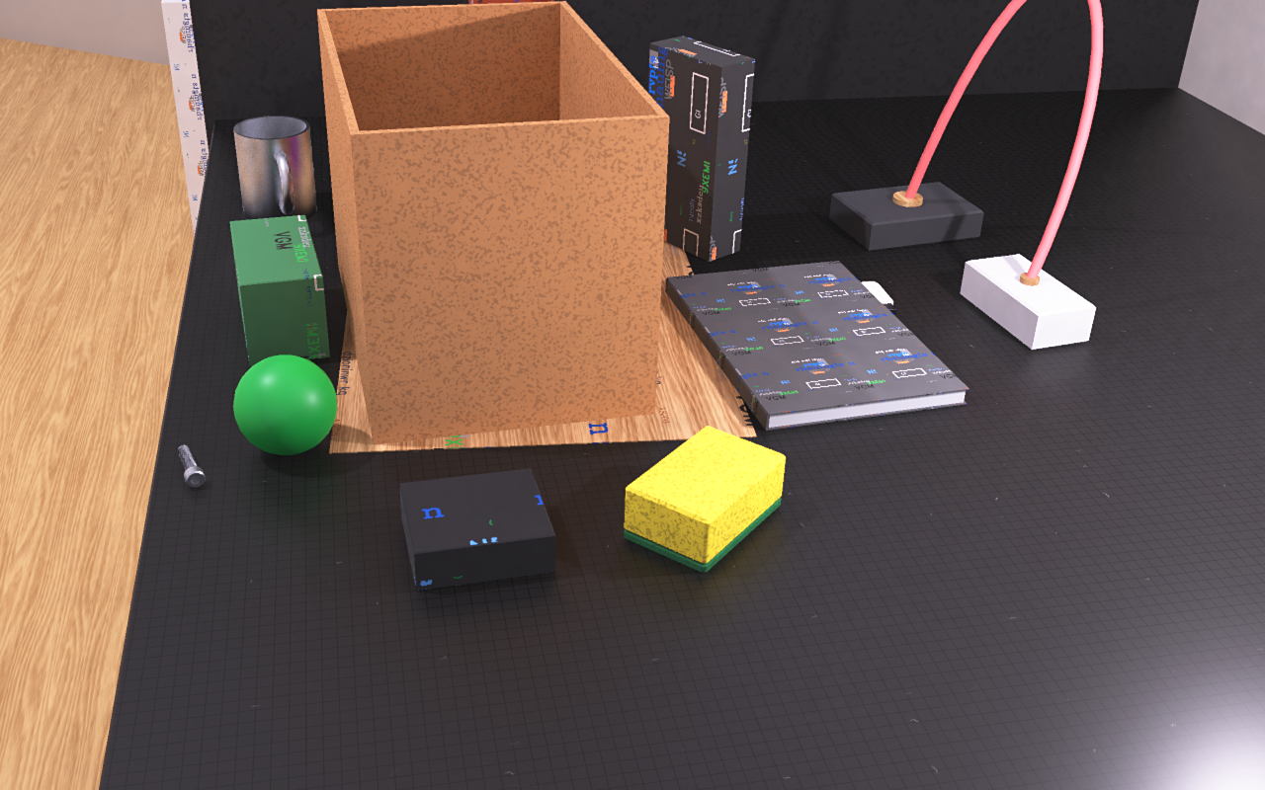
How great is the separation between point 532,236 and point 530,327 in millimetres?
66

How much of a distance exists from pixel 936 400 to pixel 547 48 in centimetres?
43.3

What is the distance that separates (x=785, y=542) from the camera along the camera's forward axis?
837 mm

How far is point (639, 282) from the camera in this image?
0.91 meters

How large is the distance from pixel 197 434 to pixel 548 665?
13.33 inches

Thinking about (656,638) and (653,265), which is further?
(653,265)

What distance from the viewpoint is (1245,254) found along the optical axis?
1256mm

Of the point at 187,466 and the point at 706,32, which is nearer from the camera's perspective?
the point at 187,466

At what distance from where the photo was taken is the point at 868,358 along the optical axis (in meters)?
1.02

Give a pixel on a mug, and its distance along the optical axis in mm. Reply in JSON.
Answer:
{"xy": [276, 167], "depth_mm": 1213}

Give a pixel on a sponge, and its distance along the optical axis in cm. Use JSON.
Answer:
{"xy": [704, 498], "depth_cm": 80.8}

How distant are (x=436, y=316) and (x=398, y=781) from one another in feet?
1.08

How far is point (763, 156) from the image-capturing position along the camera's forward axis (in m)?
1.44

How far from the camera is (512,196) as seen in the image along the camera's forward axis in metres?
0.85

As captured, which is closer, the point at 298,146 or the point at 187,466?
the point at 187,466

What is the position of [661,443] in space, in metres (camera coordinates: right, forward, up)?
(0.020, 0.933, -0.034)

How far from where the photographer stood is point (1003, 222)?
130.4 cm

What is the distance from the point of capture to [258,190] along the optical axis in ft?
4.01

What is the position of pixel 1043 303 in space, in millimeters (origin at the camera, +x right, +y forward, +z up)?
(327, 1071, 73)
